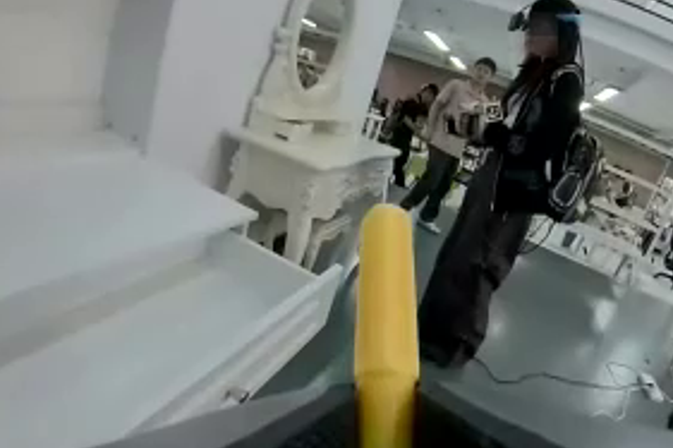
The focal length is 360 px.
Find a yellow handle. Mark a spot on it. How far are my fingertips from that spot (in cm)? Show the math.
Where the fingertips would meet: pixel (415, 374), depth ≈ 11.0 cm
Yellow handle: pixel (384, 300), depth ≈ 11.8 cm
Forward = object depth − fingertip depth = 11.8 − 11.0 = 0.8 cm
Right of the fingertips ≈ -1.0 cm
Down from the fingertips ≈ -2.3 cm
Total distance = √(forward² + right² + down²) = √(0.8² + (-1.0)² + (-2.3)²) = 2.6 cm
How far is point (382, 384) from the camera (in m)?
0.107
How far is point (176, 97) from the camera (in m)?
1.025
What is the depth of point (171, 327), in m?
0.507
